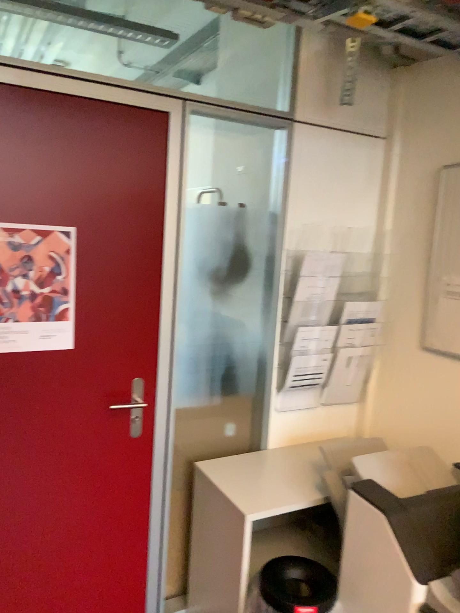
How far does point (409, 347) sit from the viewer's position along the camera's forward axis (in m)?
2.18

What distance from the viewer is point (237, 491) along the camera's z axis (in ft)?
6.09

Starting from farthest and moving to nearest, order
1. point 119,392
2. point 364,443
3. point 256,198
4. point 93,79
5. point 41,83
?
point 256,198 → point 364,443 → point 119,392 → point 93,79 → point 41,83

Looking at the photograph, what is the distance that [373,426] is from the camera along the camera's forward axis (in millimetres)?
2365

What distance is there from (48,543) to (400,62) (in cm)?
237

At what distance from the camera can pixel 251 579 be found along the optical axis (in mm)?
2002

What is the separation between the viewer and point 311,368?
223cm

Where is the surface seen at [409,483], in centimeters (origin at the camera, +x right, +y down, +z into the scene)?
(61, 62, 171)

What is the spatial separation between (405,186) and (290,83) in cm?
65

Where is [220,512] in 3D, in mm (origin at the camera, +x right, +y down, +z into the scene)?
(-30, 750, 1797)

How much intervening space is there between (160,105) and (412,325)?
1.35 metres

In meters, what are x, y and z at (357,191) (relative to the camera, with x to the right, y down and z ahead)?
(0.58, -0.49, 2.31)

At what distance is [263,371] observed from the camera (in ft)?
7.25

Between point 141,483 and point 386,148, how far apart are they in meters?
1.78

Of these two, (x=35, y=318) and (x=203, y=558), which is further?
(x=203, y=558)

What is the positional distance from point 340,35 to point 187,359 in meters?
1.41

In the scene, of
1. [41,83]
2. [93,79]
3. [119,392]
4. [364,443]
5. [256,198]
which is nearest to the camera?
[41,83]

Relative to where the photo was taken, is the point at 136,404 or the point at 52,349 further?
the point at 136,404

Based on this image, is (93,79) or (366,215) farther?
(366,215)

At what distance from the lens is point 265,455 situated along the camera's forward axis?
2186mm

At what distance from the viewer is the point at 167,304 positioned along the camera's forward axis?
1.96 metres

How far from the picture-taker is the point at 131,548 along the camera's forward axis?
2010 mm

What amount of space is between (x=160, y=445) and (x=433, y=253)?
52.4 inches
